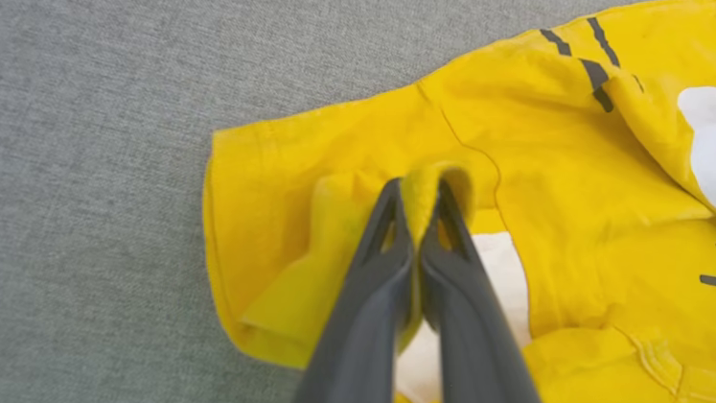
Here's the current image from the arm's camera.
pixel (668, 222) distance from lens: 18.7 centimetres
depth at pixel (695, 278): 18.7 centimetres
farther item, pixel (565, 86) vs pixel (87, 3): pixel (565, 86)
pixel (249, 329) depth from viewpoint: 14.1 centimetres
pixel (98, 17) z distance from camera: 15.2 centimetres
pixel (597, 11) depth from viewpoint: 21.1 centimetres
